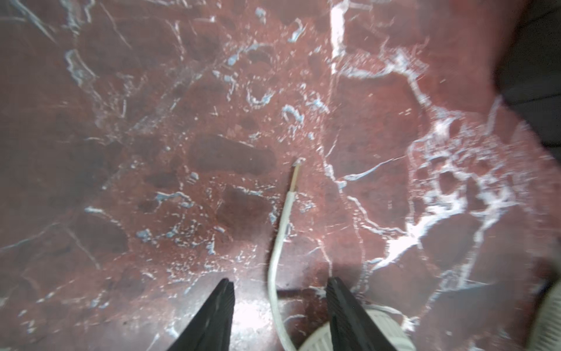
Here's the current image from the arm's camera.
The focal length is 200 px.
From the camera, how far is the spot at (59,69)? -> 100 mm
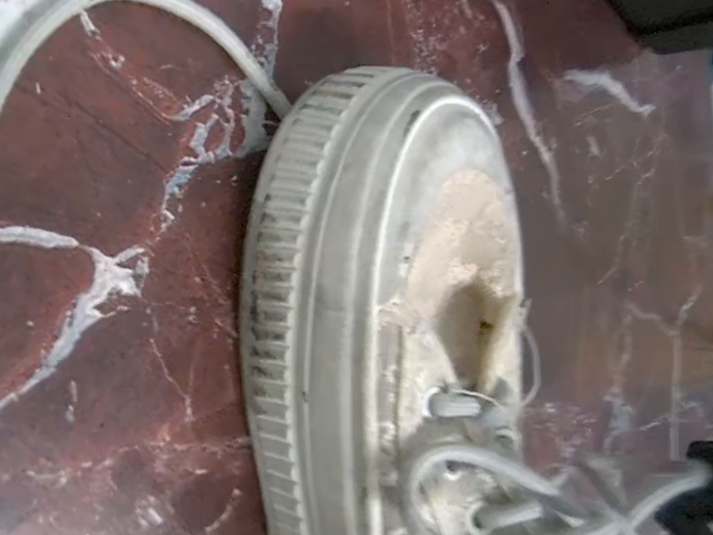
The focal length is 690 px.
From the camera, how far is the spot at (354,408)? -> 179 mm
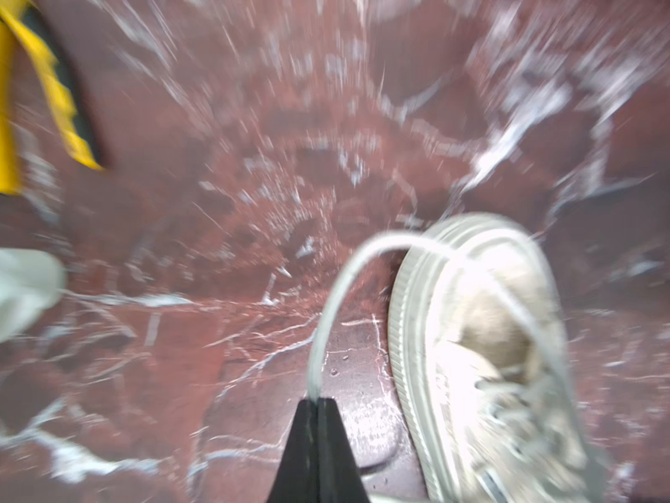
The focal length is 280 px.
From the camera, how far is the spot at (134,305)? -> 184 mm
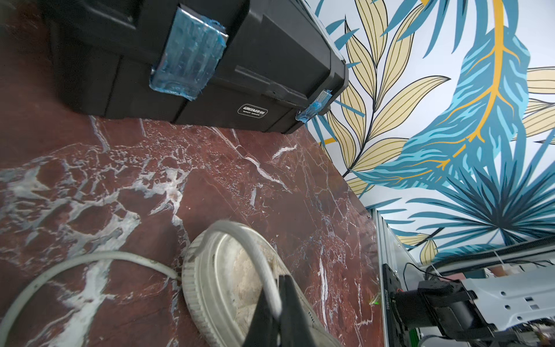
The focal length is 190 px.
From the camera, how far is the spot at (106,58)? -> 147 mm
